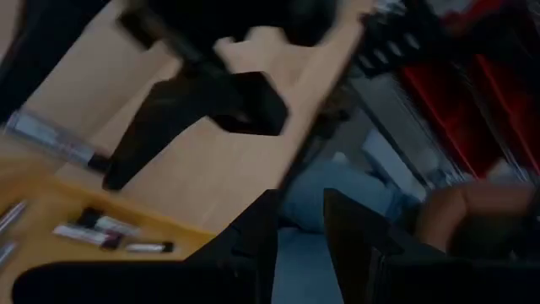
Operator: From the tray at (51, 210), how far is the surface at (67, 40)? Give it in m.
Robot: 0.185 m
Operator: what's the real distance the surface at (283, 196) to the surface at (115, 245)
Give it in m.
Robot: 0.200 m
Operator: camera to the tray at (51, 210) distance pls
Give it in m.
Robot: 0.223 m
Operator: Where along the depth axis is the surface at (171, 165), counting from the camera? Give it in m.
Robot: 0.287 m
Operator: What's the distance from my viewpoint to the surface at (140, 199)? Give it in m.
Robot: 0.266 m
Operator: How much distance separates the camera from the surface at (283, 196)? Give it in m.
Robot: 0.364 m
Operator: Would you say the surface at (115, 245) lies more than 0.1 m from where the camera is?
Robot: yes
